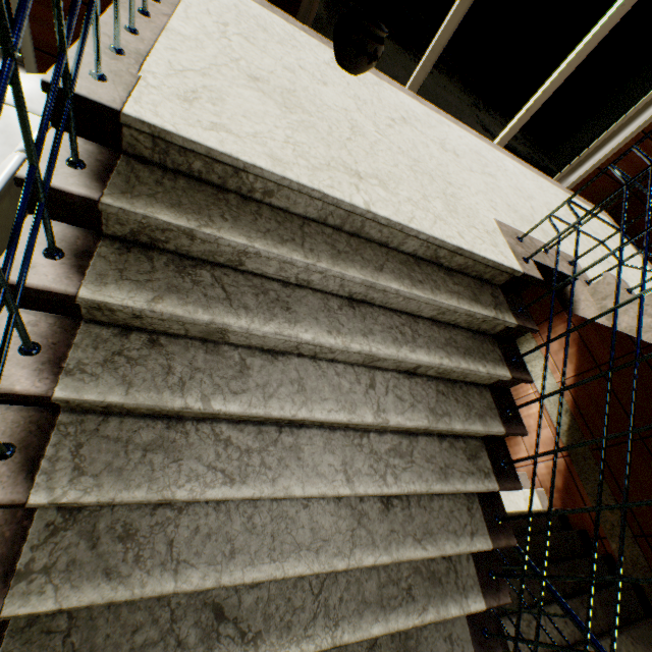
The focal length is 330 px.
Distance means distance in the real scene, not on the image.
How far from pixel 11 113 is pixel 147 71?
183cm

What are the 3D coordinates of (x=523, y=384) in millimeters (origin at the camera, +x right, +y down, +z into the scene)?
(3345, 994, 5531)

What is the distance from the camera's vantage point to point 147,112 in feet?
4.04

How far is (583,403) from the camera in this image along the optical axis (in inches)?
185

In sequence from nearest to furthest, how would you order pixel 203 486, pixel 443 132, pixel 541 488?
pixel 203 486 → pixel 443 132 → pixel 541 488

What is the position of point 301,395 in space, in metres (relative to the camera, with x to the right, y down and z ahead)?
(-0.11, 0.32, 1.49)

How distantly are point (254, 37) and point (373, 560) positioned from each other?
3.17m

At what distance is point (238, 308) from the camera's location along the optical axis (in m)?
1.38

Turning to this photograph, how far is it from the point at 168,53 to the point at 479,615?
357cm

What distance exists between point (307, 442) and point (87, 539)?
89 centimetres

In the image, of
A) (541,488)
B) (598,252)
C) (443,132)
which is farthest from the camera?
(541,488)

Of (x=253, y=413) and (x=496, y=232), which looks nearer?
(x=253, y=413)

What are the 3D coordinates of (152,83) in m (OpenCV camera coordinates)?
(-0.72, -1.00, 1.35)

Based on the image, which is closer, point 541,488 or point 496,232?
point 496,232

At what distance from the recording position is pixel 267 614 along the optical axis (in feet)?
4.72

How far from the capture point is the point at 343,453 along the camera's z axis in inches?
64.2

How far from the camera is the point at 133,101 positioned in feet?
4.04

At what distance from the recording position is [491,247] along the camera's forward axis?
2090 millimetres

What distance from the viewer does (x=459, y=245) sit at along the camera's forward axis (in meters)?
1.89

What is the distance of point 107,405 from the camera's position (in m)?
1.15

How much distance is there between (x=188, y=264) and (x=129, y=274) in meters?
0.23

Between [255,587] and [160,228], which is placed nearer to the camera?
[160,228]

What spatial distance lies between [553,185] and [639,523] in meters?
4.27
